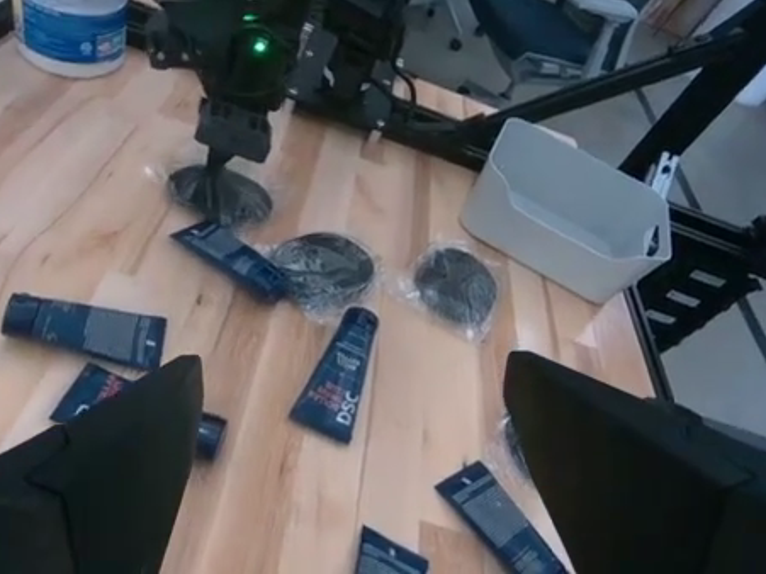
Tell me the sideways offset of the cap at (22, 309) relative to the end effector. [centimetres] Round it.
Answer:
20 cm to the left
Could you estimate how far the cap at (22, 309) is from the camera in centimetres? Round it.
Answer:
35 cm
